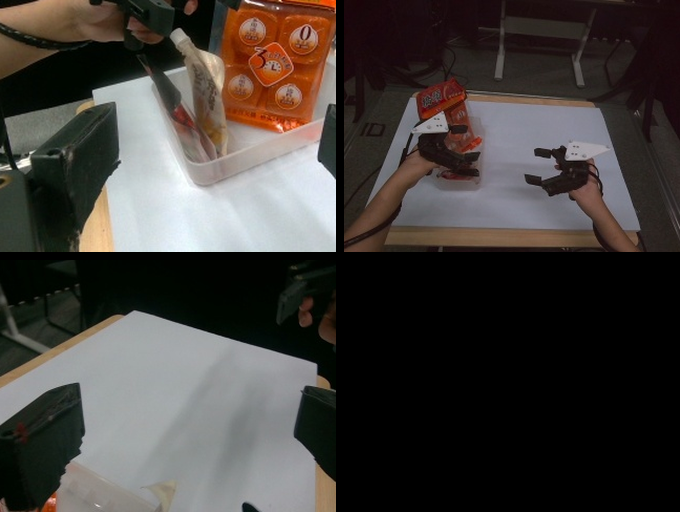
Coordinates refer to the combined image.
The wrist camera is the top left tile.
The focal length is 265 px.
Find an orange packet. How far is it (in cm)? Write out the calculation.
Pixel: (275, 77)
Endpoints: (212, 28), (330, 49)
Size in pixels = sqrt((330 - 212)^2 + (49 - 28)^2) = 120 px
Physical size ≈ 16.2 cm
Distance = focal length * physical size / size in pixels = 265 * 16.2 / 120 = 35.8 cm
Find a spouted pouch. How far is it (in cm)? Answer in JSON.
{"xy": [206, 103], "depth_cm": 29.7}
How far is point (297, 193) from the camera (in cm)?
30.9
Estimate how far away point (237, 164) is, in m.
0.320
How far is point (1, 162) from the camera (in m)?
1.372
